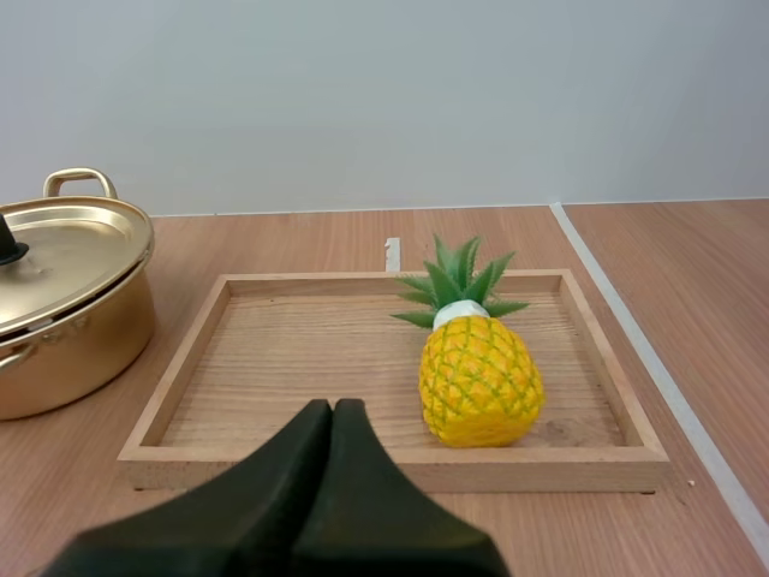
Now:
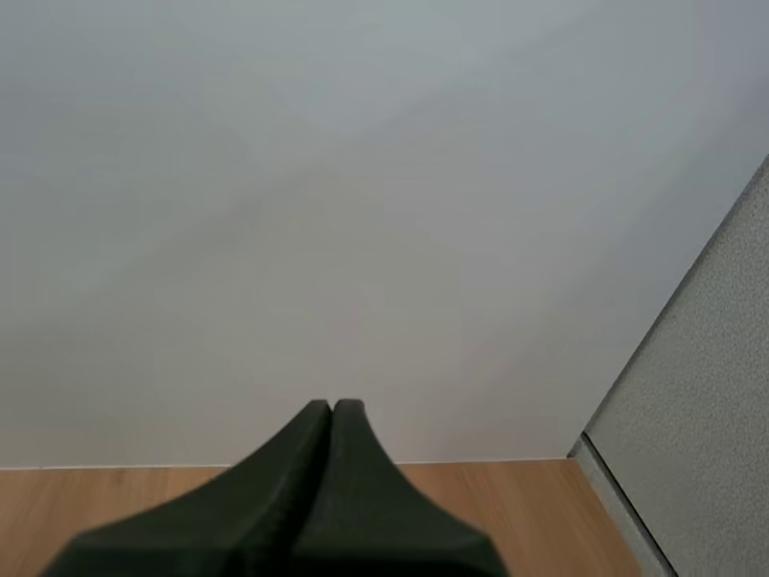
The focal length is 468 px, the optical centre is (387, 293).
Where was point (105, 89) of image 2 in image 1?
out of view
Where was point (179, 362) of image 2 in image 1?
[334, 44]
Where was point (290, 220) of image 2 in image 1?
out of view
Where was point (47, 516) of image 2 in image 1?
[225, 241]
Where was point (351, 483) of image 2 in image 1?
on the gripper
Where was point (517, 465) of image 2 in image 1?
[740, 203]
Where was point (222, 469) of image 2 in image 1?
[385, 212]
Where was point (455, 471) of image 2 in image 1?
[657, 208]
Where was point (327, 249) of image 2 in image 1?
out of view
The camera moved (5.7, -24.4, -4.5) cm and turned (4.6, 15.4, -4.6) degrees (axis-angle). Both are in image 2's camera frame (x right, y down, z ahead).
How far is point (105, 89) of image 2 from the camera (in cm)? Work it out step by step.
Same point in image 1: out of view, so can't triangulate
Depth by eye ≈ 28.1 cm
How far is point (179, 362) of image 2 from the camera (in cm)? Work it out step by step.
Same point in image 1: (334, 44)
Lens distortion: small
With the camera's turn undone = (334, 44) rotated by (-4.6, -15.4, 4.6) degrees = (224, 68)
Parallax in y = 68 - 362 = -294 px
Pixels from centre = 68 - 293 = -225 px
Depth = (focal length * move down - pixels from centre * move ahead) / parallax = (468 * (-24.4) - (-225) * (-4.5)) / (-294) = (-11419.2 - 1012.5) / (-294) = -12431.7 / (-294) = 42.3 cm
